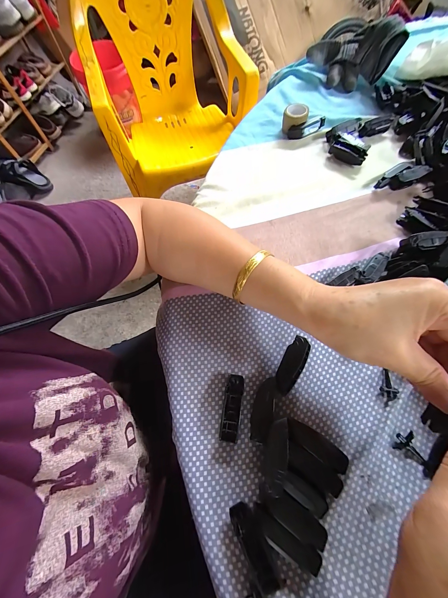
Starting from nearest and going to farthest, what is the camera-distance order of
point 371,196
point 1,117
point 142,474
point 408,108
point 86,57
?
1. point 142,474
2. point 371,196
3. point 408,108
4. point 86,57
5. point 1,117

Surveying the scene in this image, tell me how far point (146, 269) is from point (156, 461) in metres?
0.283

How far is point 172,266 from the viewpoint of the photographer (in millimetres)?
241

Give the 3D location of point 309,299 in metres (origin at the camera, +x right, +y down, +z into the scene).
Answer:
(0.060, 0.001, 0.170)

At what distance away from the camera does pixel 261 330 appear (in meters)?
0.256

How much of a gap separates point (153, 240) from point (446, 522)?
274 millimetres

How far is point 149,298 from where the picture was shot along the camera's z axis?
3.766 feet

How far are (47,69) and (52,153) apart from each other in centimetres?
49.0

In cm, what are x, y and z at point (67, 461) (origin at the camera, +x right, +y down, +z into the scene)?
(-11.6, 12.0, 17.9)

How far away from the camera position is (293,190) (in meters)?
0.328

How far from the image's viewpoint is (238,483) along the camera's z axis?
0.682 ft

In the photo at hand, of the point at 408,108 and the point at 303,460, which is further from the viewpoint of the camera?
the point at 408,108

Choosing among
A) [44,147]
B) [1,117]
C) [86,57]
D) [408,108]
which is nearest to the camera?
[408,108]

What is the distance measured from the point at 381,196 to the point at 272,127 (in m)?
0.196

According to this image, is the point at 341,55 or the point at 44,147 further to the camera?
the point at 44,147

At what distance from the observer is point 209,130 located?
3.534ft

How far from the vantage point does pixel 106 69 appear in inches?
51.68

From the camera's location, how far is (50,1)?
5.286 feet

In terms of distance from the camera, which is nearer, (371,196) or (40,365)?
(40,365)

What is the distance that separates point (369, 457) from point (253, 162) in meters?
0.365

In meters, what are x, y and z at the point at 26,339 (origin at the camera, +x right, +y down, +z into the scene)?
(-0.144, 0.030, 0.176)

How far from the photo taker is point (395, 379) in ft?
0.767

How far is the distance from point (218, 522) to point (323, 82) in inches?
24.18
